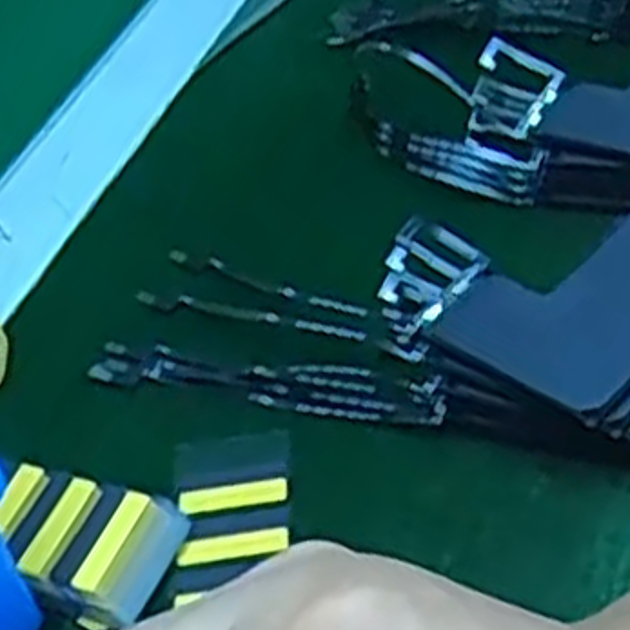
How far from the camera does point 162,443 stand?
0.37 metres

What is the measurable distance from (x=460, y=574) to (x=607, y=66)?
0.25 metres

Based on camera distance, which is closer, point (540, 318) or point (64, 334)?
point (540, 318)

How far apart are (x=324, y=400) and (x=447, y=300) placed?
4.6 cm

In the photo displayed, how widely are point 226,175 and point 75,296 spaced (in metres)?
0.08

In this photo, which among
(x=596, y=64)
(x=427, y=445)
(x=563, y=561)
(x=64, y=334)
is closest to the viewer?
(x=563, y=561)

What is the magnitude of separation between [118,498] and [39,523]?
0.02 metres

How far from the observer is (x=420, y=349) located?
347 mm

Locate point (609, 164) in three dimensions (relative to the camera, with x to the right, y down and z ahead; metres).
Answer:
(0.093, -0.048, 0.396)

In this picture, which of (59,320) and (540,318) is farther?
(59,320)

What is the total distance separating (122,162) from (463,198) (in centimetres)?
13.0

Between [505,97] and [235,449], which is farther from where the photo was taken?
[505,97]

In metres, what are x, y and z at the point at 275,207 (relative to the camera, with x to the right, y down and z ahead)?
(-0.014, -0.038, 0.457)

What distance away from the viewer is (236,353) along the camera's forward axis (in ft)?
1.26

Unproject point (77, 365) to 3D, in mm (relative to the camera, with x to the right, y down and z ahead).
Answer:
(-73, 16, 398)

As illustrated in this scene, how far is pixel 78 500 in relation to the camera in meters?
0.35

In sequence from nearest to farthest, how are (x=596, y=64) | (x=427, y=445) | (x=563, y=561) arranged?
(x=563, y=561)
(x=427, y=445)
(x=596, y=64)

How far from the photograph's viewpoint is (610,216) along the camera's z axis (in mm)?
407

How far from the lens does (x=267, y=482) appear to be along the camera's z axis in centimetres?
35.0

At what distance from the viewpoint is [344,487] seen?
13.64 inches

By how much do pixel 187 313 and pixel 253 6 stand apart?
187 mm

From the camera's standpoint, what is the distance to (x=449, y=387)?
34.2 centimetres

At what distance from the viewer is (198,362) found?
0.39m
